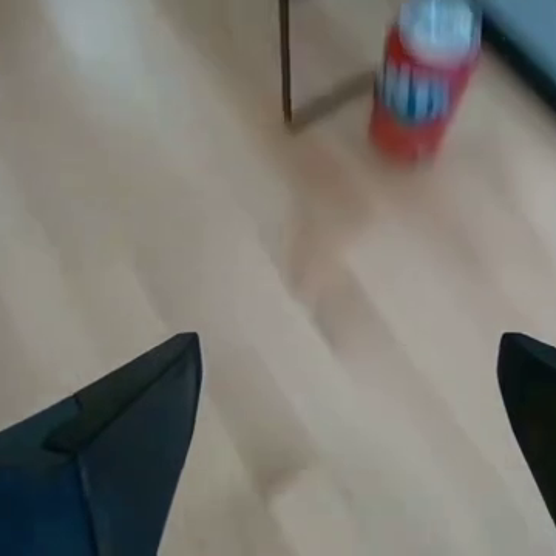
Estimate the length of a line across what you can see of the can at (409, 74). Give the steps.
Real size ~ 6.0 cm
Edges: (380, 67), (465, 89)
Size in pixels = sqrt((465 - 380)**2 + (89 - 67)**2) = 88 px
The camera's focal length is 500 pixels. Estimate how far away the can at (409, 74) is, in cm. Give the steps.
Distance from the camera = focal length * real size / size in pixels = 500 * 6.0 / 88 = 34.1 cm
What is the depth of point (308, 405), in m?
0.356
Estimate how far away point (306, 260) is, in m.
0.397
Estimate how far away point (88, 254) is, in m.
0.396
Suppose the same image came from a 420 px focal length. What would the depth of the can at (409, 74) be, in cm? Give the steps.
Distance from the camera = focal length * real size / size in pixels = 420 * 6.0 / 88 = 28.6 cm
